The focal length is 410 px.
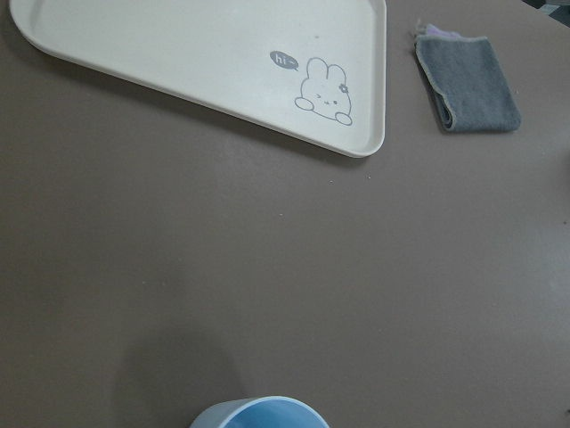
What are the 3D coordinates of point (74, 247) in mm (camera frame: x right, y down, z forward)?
(-145, 21, 284)

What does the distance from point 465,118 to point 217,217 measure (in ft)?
0.968

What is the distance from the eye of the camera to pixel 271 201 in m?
0.347

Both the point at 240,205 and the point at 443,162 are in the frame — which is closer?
the point at 240,205

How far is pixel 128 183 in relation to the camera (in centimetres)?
30.9

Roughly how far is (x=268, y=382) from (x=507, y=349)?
0.787ft

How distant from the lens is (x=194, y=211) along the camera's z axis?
32.1cm

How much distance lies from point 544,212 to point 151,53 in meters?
0.441

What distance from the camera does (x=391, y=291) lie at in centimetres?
36.5

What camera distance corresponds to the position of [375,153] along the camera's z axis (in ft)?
1.316

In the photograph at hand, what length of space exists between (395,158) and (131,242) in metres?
0.257

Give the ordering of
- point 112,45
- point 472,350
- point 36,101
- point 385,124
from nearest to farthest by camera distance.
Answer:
point 36,101, point 112,45, point 472,350, point 385,124

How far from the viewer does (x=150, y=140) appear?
0.324 metres

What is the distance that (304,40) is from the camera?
0.406m

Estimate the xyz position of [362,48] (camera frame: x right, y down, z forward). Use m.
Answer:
(0.081, -0.175, 0.432)

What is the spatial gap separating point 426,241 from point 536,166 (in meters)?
0.200

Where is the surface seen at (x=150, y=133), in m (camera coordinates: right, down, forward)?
(-0.106, -0.065, 0.325)

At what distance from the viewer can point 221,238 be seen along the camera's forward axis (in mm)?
323

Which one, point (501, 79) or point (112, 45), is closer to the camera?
point (112, 45)

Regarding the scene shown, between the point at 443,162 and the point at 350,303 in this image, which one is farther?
the point at 443,162

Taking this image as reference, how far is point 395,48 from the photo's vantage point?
45.1cm

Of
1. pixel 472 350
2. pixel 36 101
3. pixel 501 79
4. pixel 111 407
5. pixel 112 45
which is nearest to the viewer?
pixel 111 407

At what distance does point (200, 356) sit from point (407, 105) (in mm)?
317
